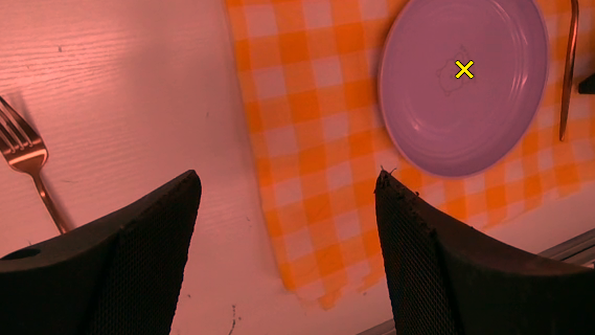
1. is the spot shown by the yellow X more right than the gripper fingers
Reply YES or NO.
YES
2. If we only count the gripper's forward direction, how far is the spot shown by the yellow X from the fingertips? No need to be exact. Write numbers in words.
twenty-two centimetres
